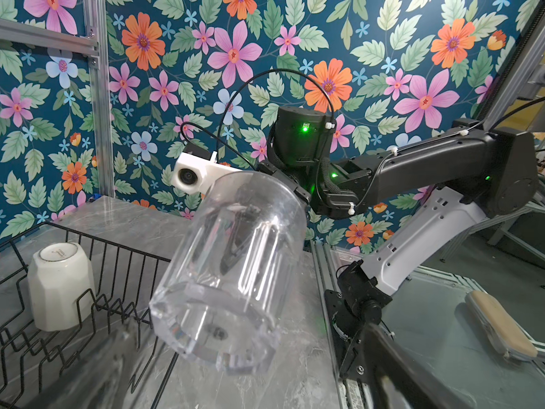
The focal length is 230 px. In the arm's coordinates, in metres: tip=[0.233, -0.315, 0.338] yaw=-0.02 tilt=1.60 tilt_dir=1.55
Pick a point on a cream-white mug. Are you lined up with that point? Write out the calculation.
Cream-white mug: at (61, 277)
Going straight down, the gripper lands: below the image
Error right in the image ≈ -0.238 m
Error up in the image ≈ 0.199 m
Image right, in the arm's axes = (cos(yaw), sin(yaw)) = (cos(-0.02), sin(-0.02)) = (1.000, -0.020)
Image up, in the arm's axes = (-sin(yaw), cos(yaw)) = (0.020, 1.000)
Move = error right · image right + error up · image up = -0.238 · (1.000, -0.020) + 0.199 · (0.020, 1.000) = (-0.234, 0.204) m
Goal = tip + move = (0.233, -0.315) + (-0.234, 0.204) = (-0.001, -0.111) m
Distance to move = √((-0.234)² + 0.204²) = 0.310 m
Lined up (within 0.02 m)? 0.310 ≥ 0.02, so no
